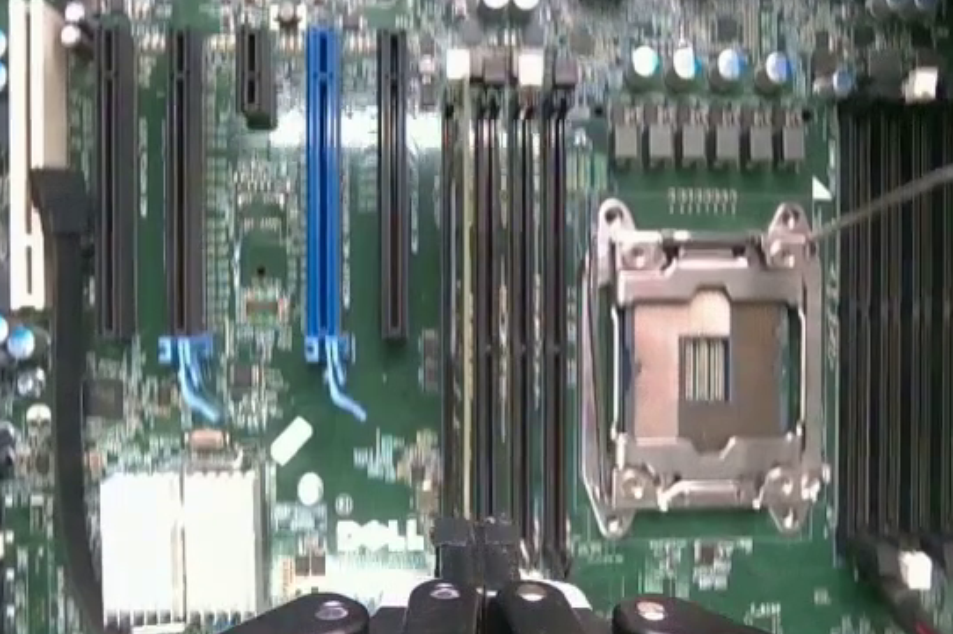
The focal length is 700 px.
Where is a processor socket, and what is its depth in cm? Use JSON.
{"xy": [702, 324], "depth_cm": 21.1}
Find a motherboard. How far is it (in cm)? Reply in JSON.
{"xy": [459, 185], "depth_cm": 20.8}
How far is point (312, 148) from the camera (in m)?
0.202
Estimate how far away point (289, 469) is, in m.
0.208
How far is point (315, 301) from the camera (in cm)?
20.0
